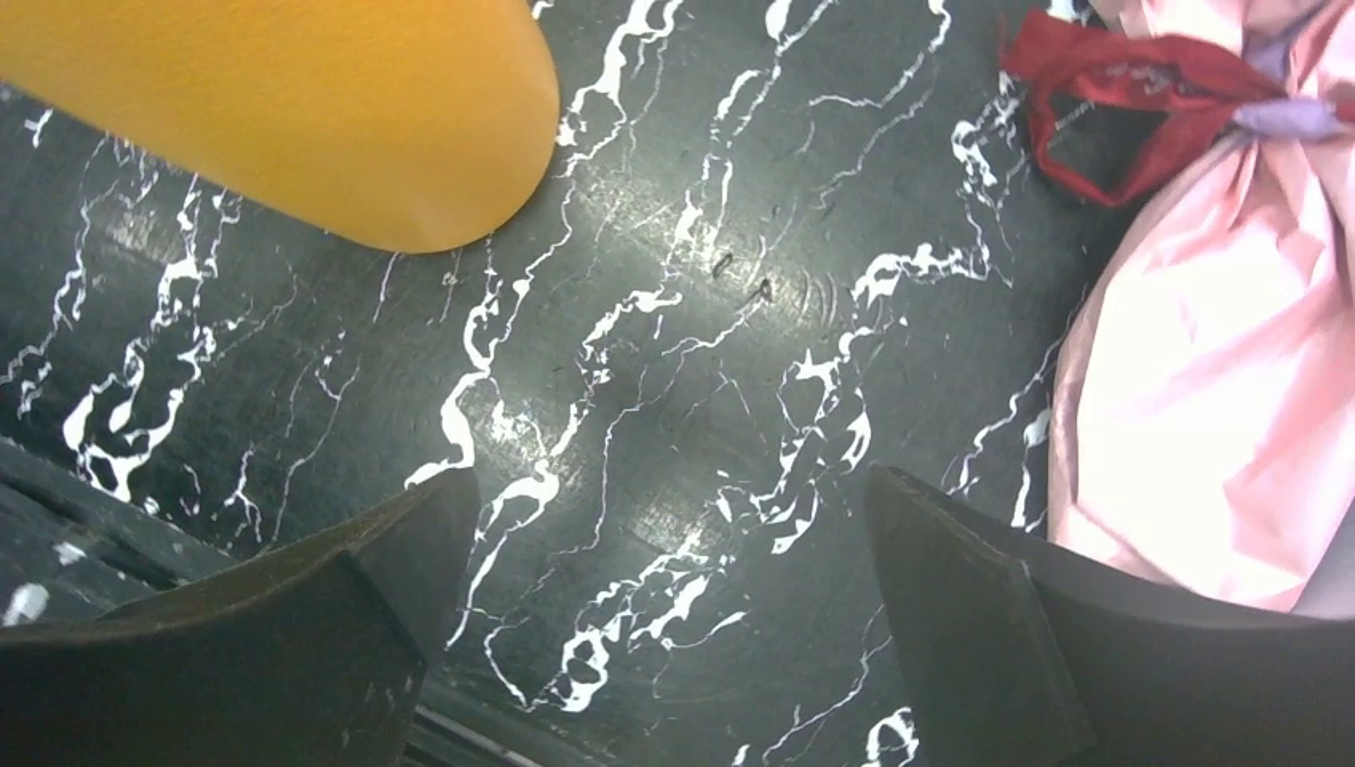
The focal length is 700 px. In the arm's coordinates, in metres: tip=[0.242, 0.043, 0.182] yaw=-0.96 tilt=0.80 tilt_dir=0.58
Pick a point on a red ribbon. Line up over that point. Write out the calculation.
Red ribbon: pixel (1178, 75)
Where the gripper would land: (641, 402)
Gap right in the picture ≈ 0.208 m
Gap up in the picture ≈ 0.130 m
Picture right, in the arm's axes = (cos(yaw), sin(yaw)) = (cos(-0.96), sin(-0.96)) = (0.574, -0.819)
Picture up, in the arm's axes = (-sin(yaw), cos(yaw)) = (0.819, 0.574)
Move = gap right * picture right + gap up * picture up = 0.208 * (0.574, -0.819) + 0.130 * (0.819, 0.574) = (0.226, -0.096) m
Target = tip + move = (0.242, 0.043) + (0.226, -0.096) = (0.468, -0.053) m
Length of the move = sqrt(0.226^2 + (-0.096)^2) = 0.246 m
Already lined up (within 0.02 m)? 0.246 >= 0.02, so no
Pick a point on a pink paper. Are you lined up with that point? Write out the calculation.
Pink paper: pixel (1202, 438)
Where the gripper would land: (641, 402)
Gap right in the picture ≈ 0.238 m
Gap up in the picture ≈ -0.014 m
Picture right, in the arm's axes = (cos(yaw), sin(yaw)) = (cos(-0.96), sin(-0.96)) = (0.574, -0.819)
Picture up, in the arm's axes = (-sin(yaw), cos(yaw)) = (0.819, 0.574)
Move = gap right * picture right + gap up * picture up = 0.238 * (0.574, -0.819) + (-0.014) * (0.819, 0.574) = (0.125, -0.203) m
Target = tip + move = (0.242, 0.043) + (0.125, -0.203) = (0.367, -0.160) m
Length of the move = sqrt(0.125^2 + (-0.203)^2) = 0.238 m
Lined up (within 0.02 m)? 0.238 >= 0.02, so no
